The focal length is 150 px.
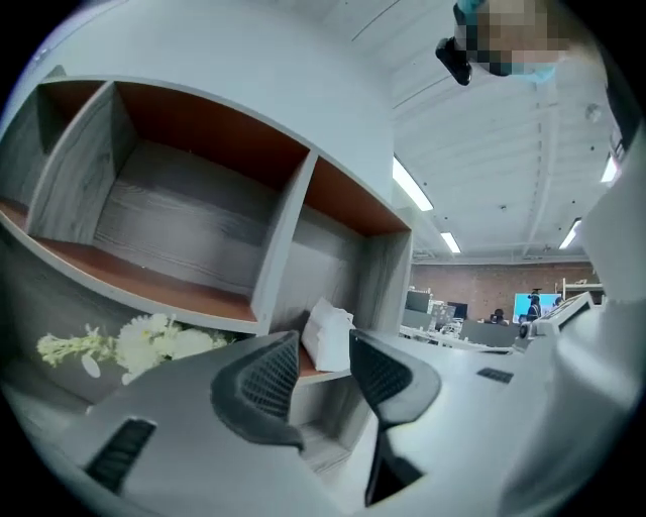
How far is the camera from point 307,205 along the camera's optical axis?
303 millimetres

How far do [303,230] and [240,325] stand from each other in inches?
8.49

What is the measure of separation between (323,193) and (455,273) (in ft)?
17.01

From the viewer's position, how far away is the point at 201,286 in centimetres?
18.6

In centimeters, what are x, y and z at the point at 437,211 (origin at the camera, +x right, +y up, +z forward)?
(215.6, 88.5, 241.6)

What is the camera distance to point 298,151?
17.0 cm

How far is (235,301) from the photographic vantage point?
0.580ft

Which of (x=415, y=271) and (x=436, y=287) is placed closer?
(x=436, y=287)

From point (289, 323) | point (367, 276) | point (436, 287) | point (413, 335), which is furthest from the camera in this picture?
point (436, 287)

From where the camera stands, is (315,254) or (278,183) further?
(315,254)

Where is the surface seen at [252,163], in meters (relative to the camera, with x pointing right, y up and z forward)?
(-0.108, 0.146, 0.200)

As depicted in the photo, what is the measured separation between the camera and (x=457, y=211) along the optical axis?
86.22 inches

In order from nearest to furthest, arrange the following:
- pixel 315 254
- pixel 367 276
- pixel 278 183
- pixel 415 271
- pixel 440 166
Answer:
pixel 278 183 → pixel 315 254 → pixel 367 276 → pixel 440 166 → pixel 415 271

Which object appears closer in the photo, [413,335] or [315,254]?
[315,254]

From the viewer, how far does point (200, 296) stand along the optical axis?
0.14 metres

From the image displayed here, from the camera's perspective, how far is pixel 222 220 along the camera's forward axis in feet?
0.71

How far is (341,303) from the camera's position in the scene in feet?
1.15

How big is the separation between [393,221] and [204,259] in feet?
1.12

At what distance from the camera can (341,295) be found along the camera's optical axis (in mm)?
352

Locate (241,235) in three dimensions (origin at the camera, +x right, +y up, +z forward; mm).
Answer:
(-135, 37, 234)

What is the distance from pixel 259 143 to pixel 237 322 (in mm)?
209

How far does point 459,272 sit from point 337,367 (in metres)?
5.20

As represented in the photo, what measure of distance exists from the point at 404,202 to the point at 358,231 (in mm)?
2697
